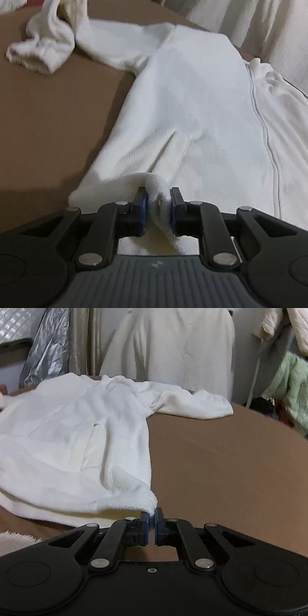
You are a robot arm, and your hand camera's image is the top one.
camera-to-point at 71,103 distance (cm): 26
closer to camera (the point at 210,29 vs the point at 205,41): point at 205,41
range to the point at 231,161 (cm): 28
